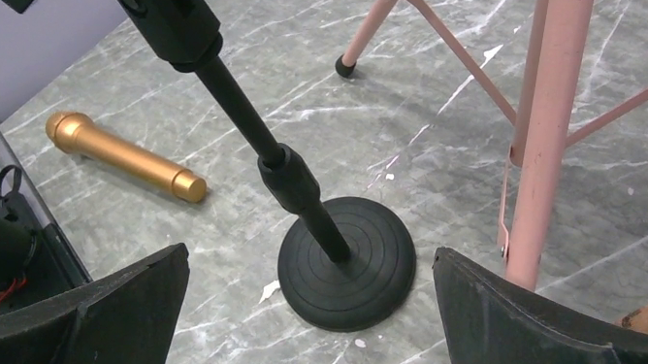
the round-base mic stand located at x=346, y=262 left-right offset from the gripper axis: 2.2 cm right.
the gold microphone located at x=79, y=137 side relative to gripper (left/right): Left.
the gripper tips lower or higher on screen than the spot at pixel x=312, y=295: Higher.
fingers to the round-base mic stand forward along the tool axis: 9.2 cm.
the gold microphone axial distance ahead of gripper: 26.8 cm.
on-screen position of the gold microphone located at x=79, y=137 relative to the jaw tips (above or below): Above.
